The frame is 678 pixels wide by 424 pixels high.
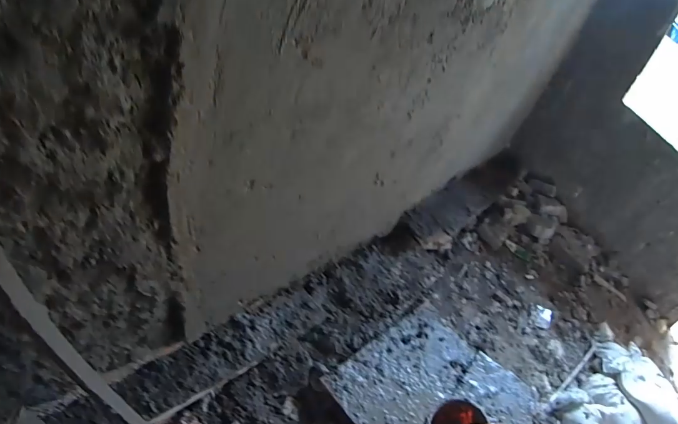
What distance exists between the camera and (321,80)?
2.160 feet

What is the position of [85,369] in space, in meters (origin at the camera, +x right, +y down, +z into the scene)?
(-0.484, 0.305, 0.573)

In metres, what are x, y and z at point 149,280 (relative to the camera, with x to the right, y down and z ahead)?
(-0.405, 0.149, 0.745)

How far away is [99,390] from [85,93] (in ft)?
1.88

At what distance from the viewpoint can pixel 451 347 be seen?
1.54 meters

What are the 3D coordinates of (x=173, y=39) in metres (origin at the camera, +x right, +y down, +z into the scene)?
(-0.207, -0.209, 0.410)

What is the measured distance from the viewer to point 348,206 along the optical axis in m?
1.20

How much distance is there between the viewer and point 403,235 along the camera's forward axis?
70.93 inches

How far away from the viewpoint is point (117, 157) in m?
0.48

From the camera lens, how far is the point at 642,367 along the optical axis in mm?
1431

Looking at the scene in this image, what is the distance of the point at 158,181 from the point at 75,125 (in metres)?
0.19

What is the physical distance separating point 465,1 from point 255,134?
58.9cm

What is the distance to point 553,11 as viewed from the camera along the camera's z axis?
1.25 m

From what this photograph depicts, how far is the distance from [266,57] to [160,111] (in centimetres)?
17.6

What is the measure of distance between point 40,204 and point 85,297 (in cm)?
28.6

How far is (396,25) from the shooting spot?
68.1 centimetres

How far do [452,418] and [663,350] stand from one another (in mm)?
2068

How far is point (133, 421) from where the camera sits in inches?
28.63
